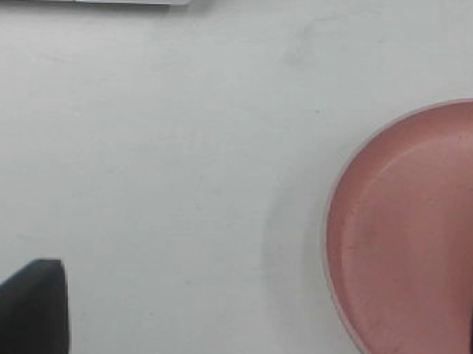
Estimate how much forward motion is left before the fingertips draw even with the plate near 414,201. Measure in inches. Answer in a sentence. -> Depth-wise, along the approach, the plate near 414,201 lies in front of the fingers by 10.5 in.
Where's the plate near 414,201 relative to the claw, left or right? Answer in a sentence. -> Horizontally, the plate near 414,201 is offset from the gripper to the right.
